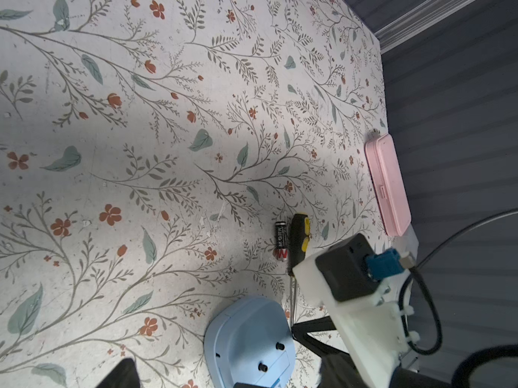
[request] Is the black-and-yellow screwdriver at pixel <299, 233> left or right of the gripper, and by how much?
a) left 9.3 centimetres
b) right 9.3 centimetres
[reply] b)
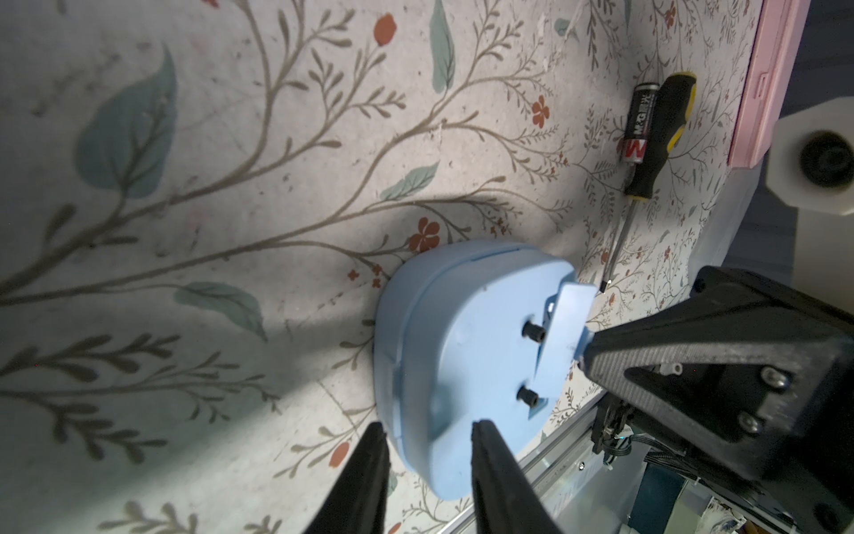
[request] Is the screwdriver at pixel <674, 99> left or right of the gripper, and by how much?
a) right 16.8 centimetres
b) left 16.8 centimetres
[reply] a)
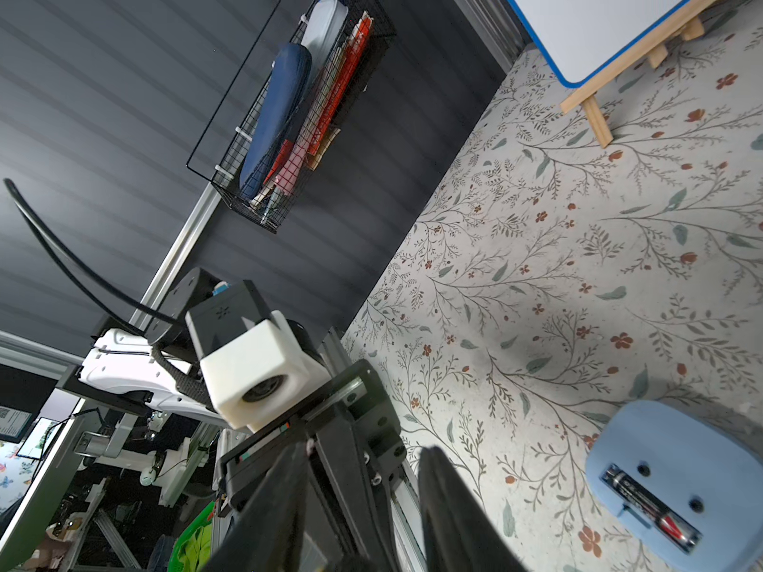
[request] Is the battery at pixel <668, 521> left or right of the gripper, and by how much?
a) left 20.7 centimetres
b) right 20.7 centimetres
[reply] b)
